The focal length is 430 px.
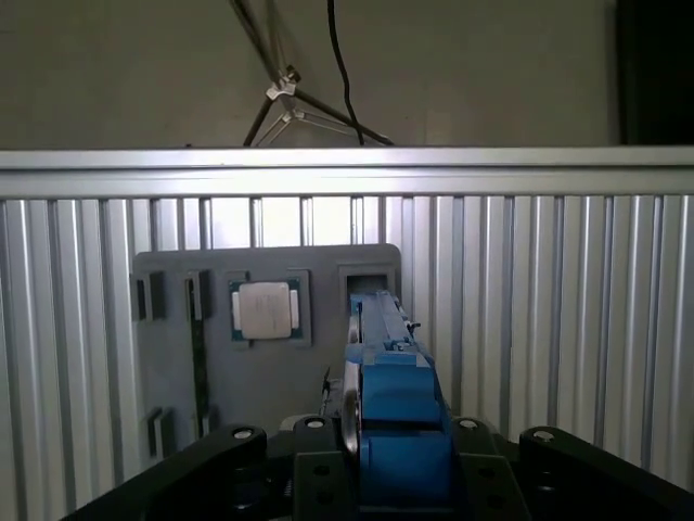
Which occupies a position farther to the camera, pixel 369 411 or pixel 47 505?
pixel 47 505

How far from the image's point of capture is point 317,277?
331mm

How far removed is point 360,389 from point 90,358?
0.304 m

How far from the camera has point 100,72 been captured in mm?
1118

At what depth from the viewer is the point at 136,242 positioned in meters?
0.336

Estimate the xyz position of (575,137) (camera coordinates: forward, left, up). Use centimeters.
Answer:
(112.3, -60.4, 34.1)

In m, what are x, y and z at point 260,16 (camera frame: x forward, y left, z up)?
(1.104, 0.222, 0.647)

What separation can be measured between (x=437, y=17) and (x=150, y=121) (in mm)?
803

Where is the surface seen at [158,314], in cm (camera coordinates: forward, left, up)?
(32.0, 14.0, -3.6)

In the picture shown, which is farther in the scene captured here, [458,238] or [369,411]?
[458,238]

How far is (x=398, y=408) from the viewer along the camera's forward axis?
113mm

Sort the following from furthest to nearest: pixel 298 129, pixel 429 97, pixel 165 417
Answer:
pixel 429 97 → pixel 298 129 → pixel 165 417

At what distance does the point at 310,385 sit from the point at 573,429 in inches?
8.55

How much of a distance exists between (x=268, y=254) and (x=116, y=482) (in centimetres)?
22.5

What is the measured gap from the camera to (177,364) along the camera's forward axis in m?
0.334

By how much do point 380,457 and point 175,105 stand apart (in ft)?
3.979

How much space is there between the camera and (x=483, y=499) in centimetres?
8.2

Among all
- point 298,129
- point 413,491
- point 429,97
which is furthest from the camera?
point 429,97

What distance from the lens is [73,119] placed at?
112.2cm

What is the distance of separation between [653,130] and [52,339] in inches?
49.82

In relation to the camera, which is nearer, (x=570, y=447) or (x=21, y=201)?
(x=570, y=447)

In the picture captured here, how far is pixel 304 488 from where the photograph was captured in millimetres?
84

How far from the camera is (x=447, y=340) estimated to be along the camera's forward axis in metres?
0.341
